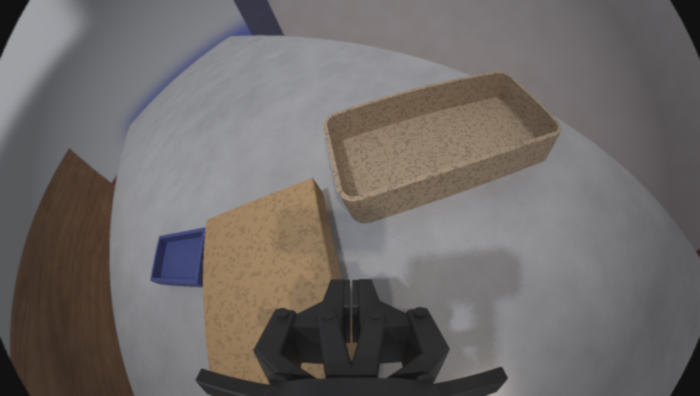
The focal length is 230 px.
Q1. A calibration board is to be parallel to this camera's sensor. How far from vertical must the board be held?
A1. 57 deg

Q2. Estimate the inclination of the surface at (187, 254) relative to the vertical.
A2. 90 deg

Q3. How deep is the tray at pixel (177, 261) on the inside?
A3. 0.01 m

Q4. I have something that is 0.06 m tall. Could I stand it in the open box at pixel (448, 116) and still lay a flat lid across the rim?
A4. no

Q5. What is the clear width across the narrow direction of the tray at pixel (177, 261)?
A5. 0.04 m

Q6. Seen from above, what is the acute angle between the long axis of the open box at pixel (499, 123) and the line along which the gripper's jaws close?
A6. 12 deg

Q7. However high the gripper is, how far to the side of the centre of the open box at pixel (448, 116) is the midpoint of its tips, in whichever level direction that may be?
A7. 0.13 m

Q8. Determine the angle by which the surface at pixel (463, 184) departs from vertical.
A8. 0 deg

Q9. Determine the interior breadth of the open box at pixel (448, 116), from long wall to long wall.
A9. 0.08 m

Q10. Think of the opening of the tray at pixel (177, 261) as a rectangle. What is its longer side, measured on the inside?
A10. 0.08 m

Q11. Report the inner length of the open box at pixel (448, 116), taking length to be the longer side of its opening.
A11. 0.17 m

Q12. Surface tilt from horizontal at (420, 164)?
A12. 0 deg

